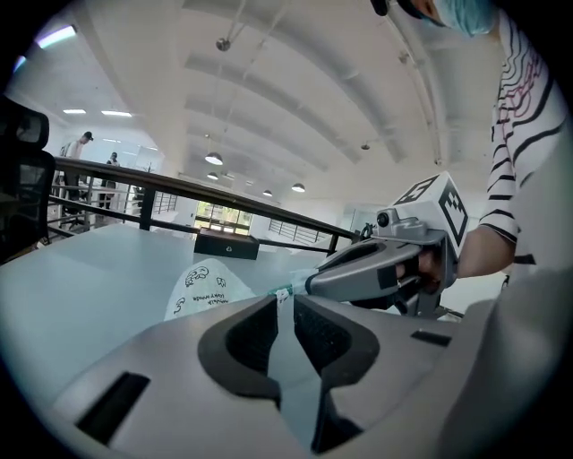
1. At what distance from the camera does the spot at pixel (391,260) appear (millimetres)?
95 mm
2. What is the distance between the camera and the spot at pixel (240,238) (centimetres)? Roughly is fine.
56 cm
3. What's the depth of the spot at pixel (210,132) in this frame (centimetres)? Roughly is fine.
358 cm
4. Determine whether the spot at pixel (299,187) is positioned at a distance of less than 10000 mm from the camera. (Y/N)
Y
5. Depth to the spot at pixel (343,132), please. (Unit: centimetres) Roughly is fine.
305 cm
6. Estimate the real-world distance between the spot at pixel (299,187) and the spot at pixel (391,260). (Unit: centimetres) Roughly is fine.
537 cm
